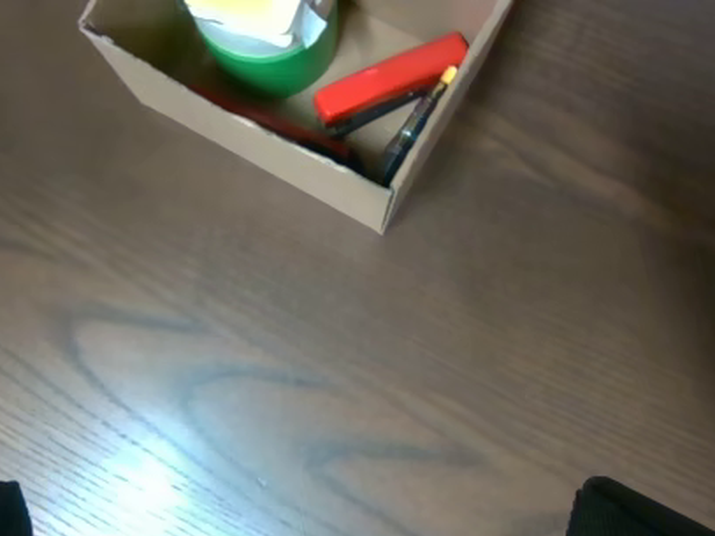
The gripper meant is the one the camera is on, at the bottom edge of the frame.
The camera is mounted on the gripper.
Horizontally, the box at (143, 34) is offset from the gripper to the left.
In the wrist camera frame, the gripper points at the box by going up.
